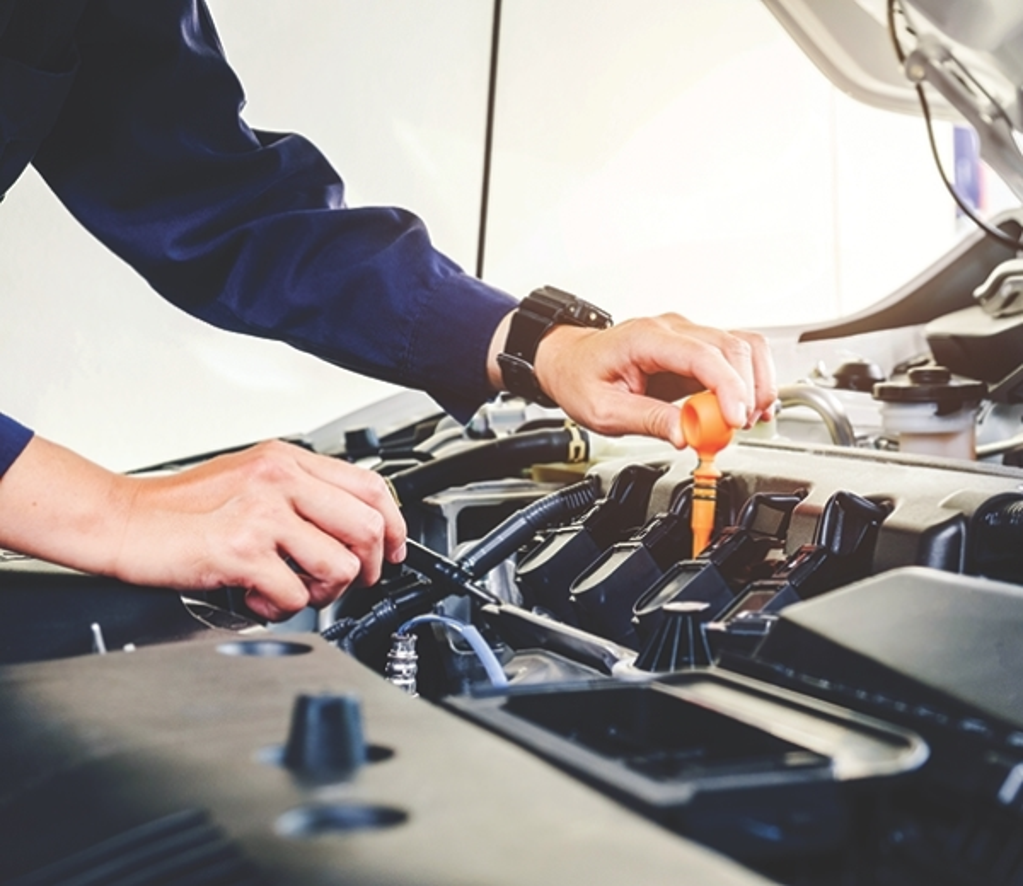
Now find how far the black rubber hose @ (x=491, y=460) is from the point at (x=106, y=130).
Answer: 31 cm
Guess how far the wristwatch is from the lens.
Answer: 101 cm
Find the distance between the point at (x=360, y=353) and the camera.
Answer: 106 cm
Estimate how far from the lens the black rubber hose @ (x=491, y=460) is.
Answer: 112 cm
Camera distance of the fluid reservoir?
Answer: 112 cm
